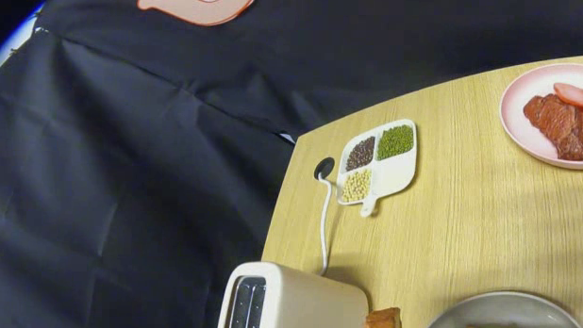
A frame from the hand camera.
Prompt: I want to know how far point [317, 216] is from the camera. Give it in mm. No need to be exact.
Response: approximately 562 millimetres

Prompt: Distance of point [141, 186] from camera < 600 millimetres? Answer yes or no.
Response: no

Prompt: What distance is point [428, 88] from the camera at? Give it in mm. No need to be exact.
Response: approximately 553 millimetres

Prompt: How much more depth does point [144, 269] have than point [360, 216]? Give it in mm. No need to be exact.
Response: approximately 352 millimetres

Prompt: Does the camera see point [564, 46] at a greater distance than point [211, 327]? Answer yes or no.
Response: no

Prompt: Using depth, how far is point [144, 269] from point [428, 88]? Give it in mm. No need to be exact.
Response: approximately 915 millimetres

